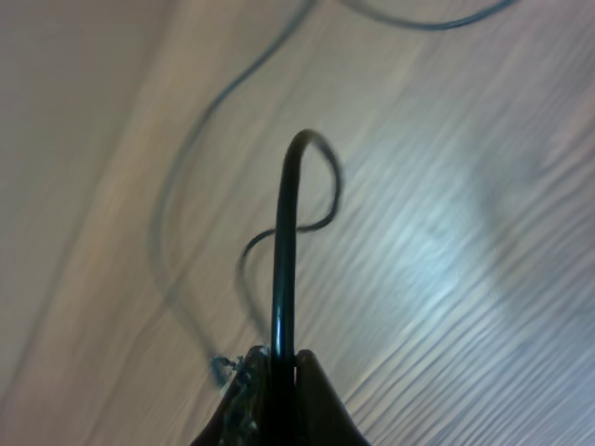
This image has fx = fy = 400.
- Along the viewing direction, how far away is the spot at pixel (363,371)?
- 34.4 cm.
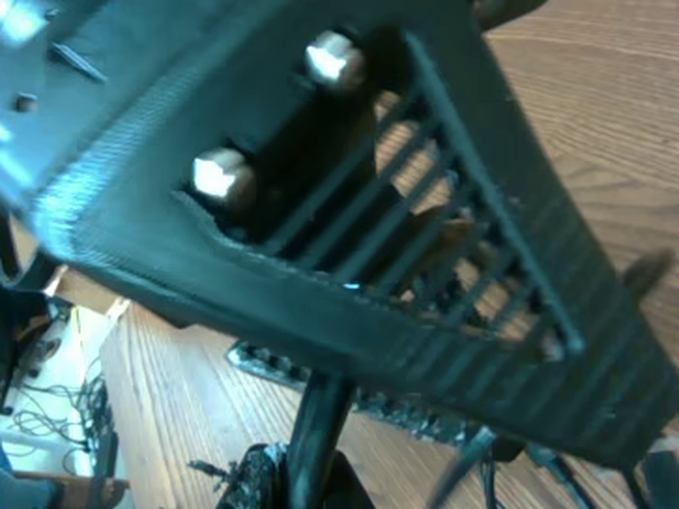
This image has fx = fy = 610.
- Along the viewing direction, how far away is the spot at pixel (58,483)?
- 181.5 cm.
